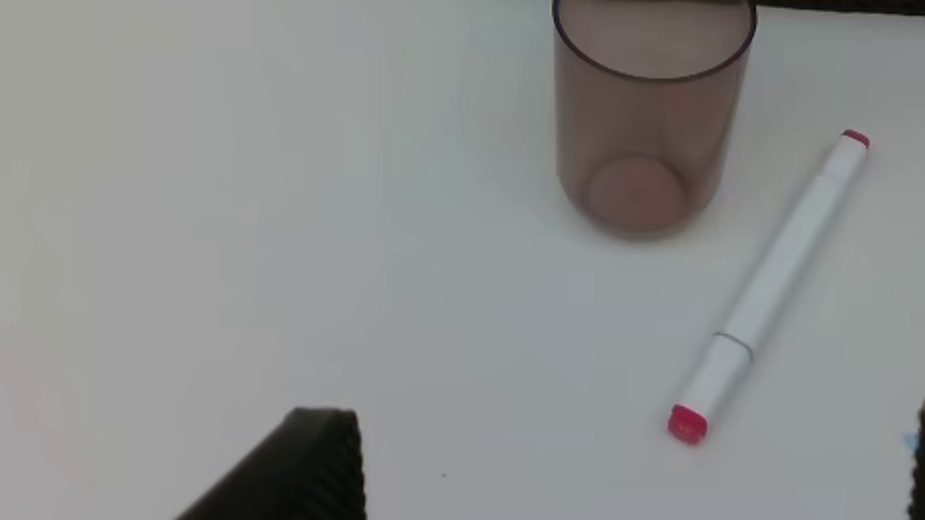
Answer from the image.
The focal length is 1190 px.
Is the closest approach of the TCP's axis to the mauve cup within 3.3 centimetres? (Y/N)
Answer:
N
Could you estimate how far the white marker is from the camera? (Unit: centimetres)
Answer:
45.3
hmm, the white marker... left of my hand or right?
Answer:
right
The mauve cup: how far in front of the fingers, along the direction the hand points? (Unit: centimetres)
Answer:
26.9
